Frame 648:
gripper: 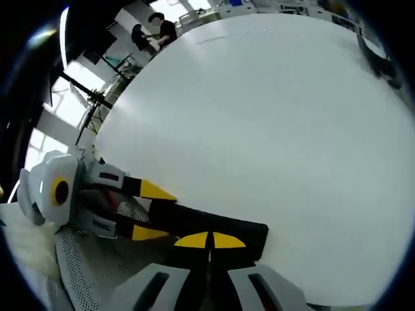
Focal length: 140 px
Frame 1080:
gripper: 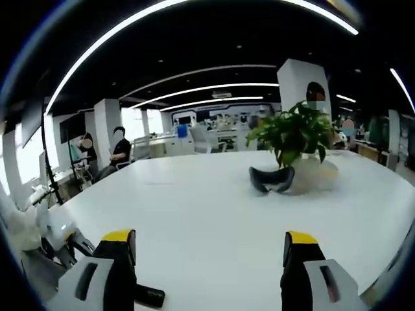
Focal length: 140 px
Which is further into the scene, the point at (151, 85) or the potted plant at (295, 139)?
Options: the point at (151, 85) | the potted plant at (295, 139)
the point at (151, 85)
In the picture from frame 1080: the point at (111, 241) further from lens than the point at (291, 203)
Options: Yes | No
No
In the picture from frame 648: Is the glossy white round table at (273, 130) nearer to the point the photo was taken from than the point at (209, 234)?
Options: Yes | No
No
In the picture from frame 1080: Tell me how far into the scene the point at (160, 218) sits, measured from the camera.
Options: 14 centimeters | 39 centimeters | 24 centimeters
39 centimeters
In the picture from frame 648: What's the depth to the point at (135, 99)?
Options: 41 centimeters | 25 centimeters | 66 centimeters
41 centimeters
